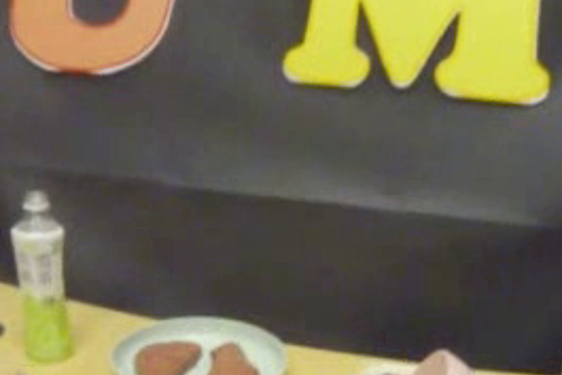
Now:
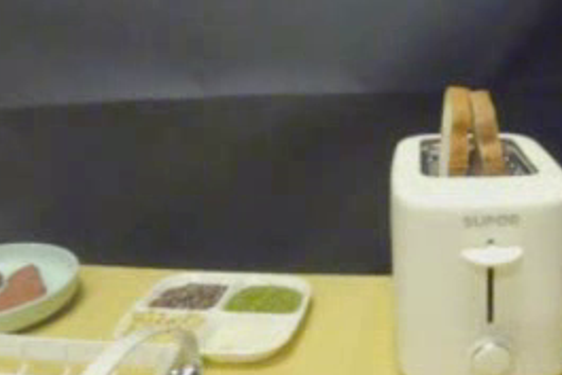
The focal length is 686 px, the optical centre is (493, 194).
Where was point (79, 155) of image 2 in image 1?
[261, 241]
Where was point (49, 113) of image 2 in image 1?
[236, 198]
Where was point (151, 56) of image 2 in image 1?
[347, 164]
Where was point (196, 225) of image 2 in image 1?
[366, 314]
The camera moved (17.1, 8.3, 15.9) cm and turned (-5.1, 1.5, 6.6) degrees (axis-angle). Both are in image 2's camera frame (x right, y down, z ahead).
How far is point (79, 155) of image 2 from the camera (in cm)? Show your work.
Match in image 1: (261, 241)
Lens distortion: too large to triangulate
Depth ≈ 71.0 cm
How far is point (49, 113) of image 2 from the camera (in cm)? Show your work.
Match in image 1: (236, 198)
Lens distortion: too large to triangulate
Depth ≈ 69.4 cm
